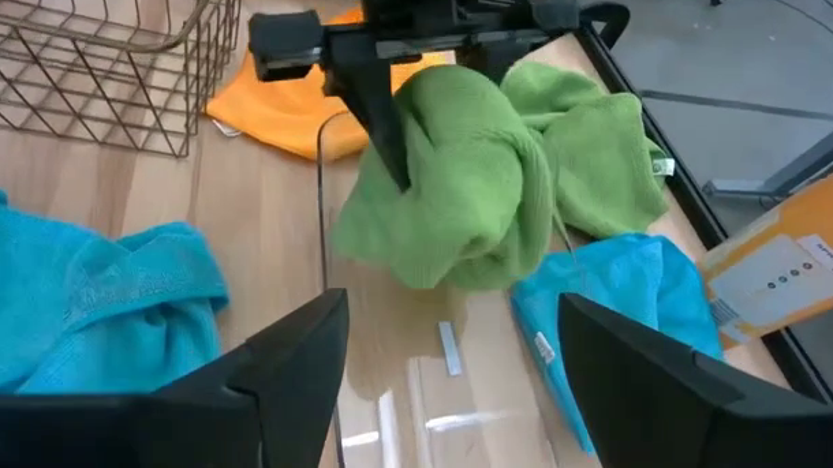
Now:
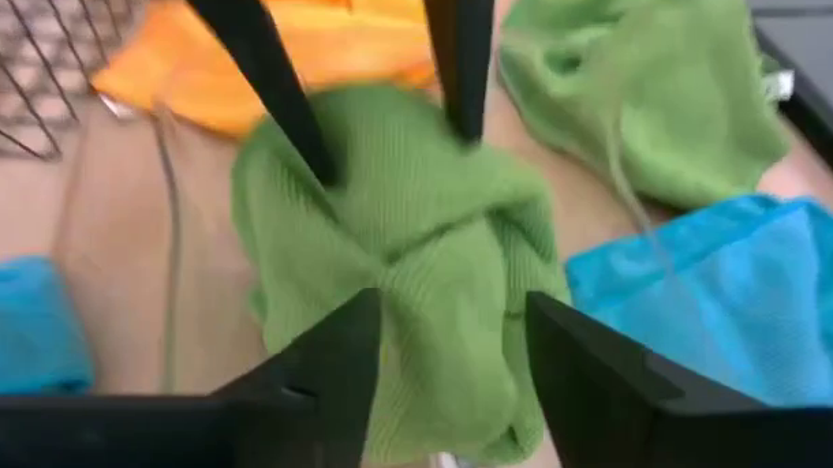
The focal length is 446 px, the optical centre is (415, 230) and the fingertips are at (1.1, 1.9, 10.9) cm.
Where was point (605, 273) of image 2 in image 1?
[544, 272]
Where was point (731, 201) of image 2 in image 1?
[623, 235]
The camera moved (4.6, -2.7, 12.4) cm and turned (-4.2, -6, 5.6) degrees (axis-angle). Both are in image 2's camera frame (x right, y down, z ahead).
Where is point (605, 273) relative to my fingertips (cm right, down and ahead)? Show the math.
Match in image 1: (544, 272)
Lens distortion: small
With the camera's turn undone = (544, 272) rotated by (4.2, 6, -5.6) degrees = (598, 225)
Parallax in y = 225 - 273 = -48 px
Pixels from centre = 225 - 230 = -5 px
Depth = (focal length × move down - pixels from centre × move ahead) / parallax = (446 × (-2.7) - (-5) × 12.4) / (-48) = (-1204.2 - (-62)) / (-48) = -1142.2 / (-48) = 23.8 cm
Right of the camera = (x - centre x) × depth / focal length = (605 - 415) × 23.8 / 446 = 10.1 cm
Down from the camera = (y - centre y) × depth / focal length = (273 - 230) × 23.8 / 446 = 2.3 cm
From the fingertips = (right, down, depth) - fingertips = (10.1, 2.3, 23.8) - (1.1, 1.9, 10.9) = (9.0, 0.4, 12.9) cm
If I closed now, would that point be between the fingertips? no
